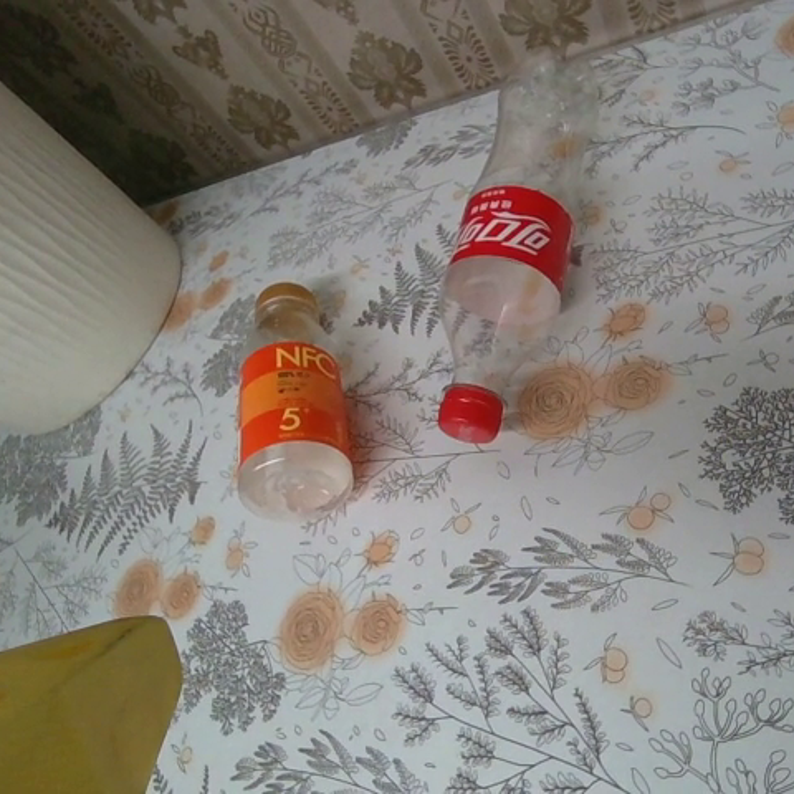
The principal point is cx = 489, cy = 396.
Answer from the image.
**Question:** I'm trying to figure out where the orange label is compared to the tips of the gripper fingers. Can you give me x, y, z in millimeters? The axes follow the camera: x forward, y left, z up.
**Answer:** (241, 104, 33)

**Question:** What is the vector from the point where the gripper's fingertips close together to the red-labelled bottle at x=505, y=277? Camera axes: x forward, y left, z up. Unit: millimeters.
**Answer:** (222, -7, 94)

